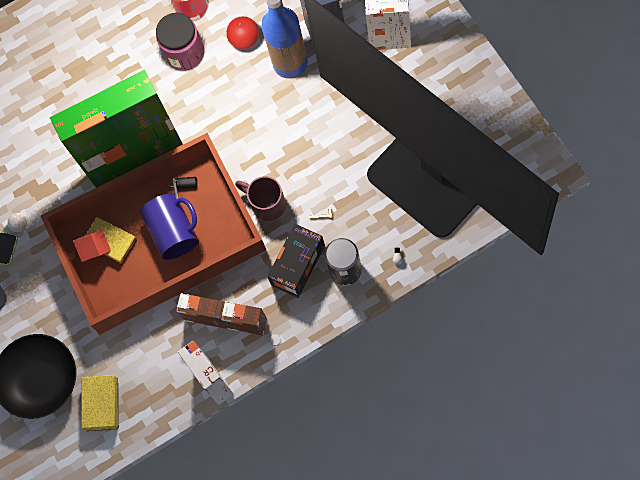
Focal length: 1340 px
what is distance between the sponge located at (114, 240) and the bowl located at (36, 376)
Give it in metres. -> It's about 0.32 m.
How far from the point at (82, 214) is the mug located at (170, 225)? Give it in metres. -> About 0.22 m, straight-line.
Could you work out the distance between the point at (204, 311) and the point at (154, 274)? Give it in metres. -> approx 0.18 m
In this picture, how far from the camera is the point at (113, 164)? Give it in metres. -> It's about 2.71 m away.
